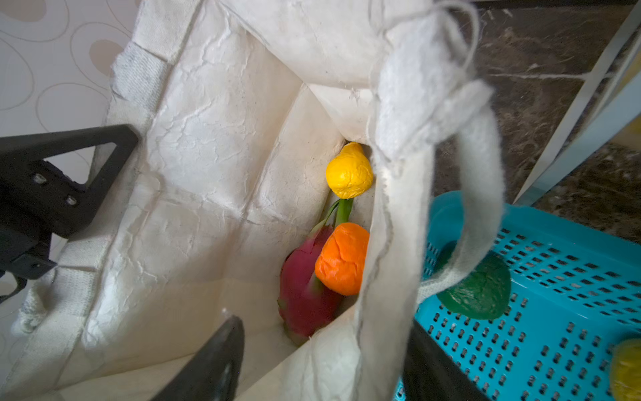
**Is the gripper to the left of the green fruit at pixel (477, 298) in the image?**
yes

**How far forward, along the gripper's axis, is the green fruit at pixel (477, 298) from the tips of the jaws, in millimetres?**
79

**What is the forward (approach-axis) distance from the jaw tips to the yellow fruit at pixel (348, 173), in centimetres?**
21.3

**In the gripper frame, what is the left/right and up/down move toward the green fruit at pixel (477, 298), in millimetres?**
right by 144; down by 79

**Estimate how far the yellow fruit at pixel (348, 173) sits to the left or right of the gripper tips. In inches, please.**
right by 1.6

